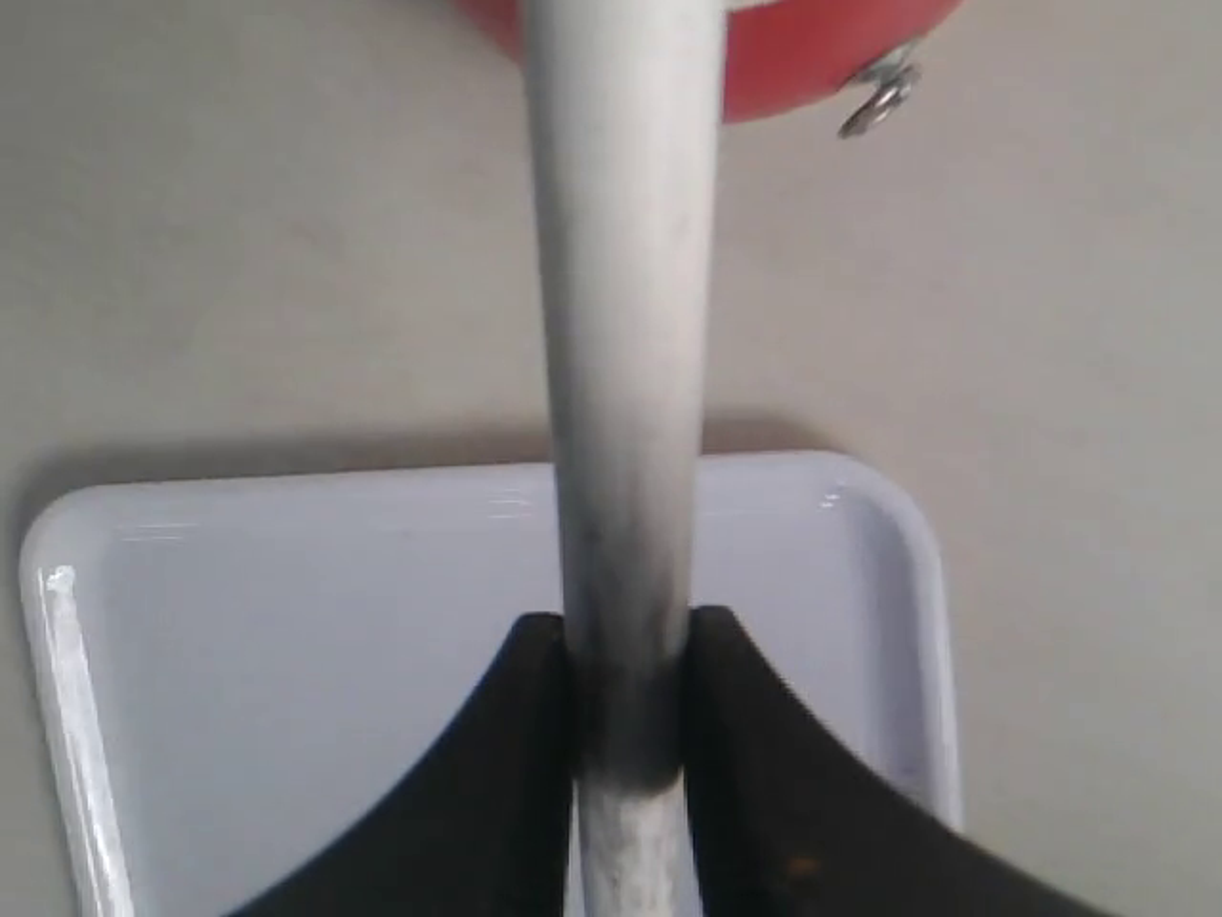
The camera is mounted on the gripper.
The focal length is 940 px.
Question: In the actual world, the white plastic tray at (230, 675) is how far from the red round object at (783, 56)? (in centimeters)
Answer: Measured point to point, the white plastic tray at (230, 675) and the red round object at (783, 56) are 23.1cm apart.

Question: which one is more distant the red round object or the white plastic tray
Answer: Of the red round object and the white plastic tray, the one sitting further away is the white plastic tray.

